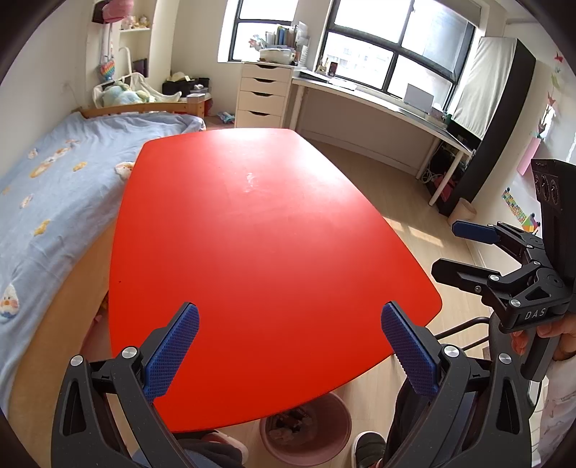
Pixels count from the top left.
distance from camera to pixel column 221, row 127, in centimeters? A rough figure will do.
Roughly 161 centimeters from the viewpoint.

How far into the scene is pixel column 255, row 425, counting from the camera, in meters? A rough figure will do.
About 0.49 meters.

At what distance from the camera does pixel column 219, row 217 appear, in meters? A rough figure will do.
Approximately 0.37 meters.

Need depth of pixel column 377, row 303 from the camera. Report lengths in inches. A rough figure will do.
About 12 inches.

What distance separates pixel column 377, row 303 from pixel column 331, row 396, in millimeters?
Roughly 293 millimeters in a straight line.

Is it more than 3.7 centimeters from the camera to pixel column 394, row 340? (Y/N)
Y

